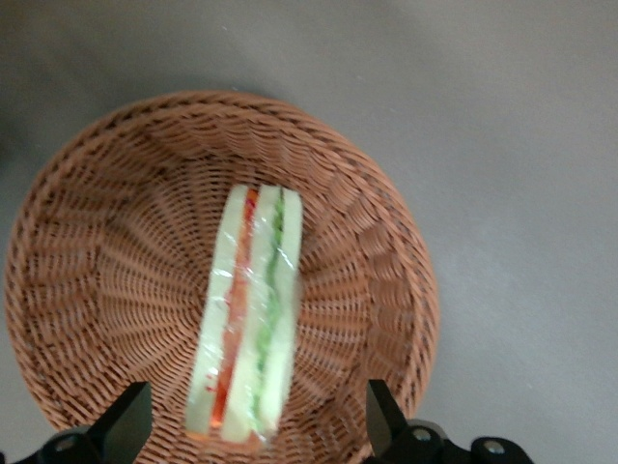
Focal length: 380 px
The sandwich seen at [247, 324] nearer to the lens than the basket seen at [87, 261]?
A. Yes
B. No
A.
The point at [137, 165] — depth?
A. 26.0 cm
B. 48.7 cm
A.
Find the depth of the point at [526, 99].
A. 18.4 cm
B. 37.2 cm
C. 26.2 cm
C.
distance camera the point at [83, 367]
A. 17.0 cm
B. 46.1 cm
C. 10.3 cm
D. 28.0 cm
D.
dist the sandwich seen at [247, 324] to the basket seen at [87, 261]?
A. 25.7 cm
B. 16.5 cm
B.
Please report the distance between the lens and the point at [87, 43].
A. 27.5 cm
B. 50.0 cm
A.
